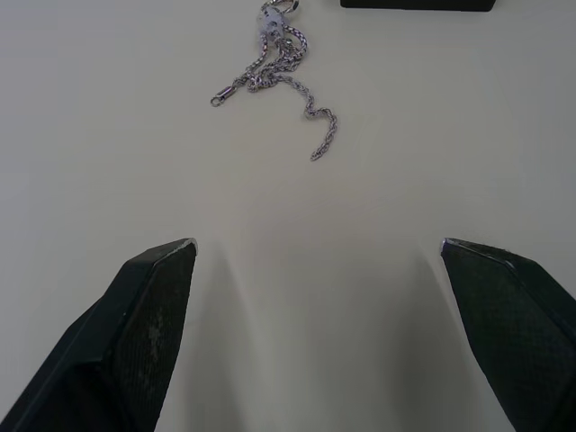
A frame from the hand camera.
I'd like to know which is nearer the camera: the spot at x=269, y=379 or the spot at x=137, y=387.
The spot at x=137, y=387.
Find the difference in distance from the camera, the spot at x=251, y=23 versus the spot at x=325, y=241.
Approximately 0.050 m.
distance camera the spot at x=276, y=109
Approximately 0.145 m.
